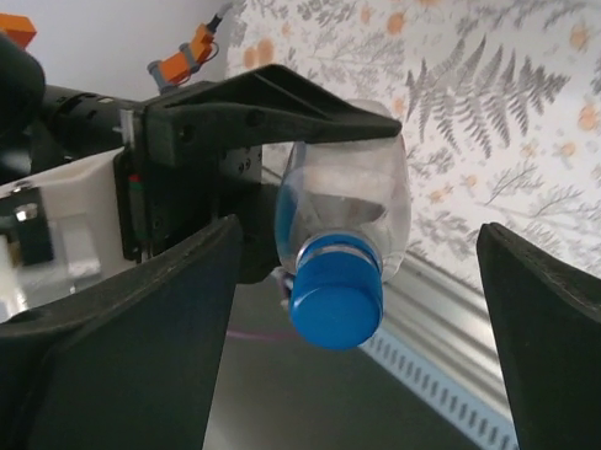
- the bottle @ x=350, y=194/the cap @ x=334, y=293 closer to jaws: The cap.
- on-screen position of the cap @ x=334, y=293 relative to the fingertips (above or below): Below.
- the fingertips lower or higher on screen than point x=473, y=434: Higher.
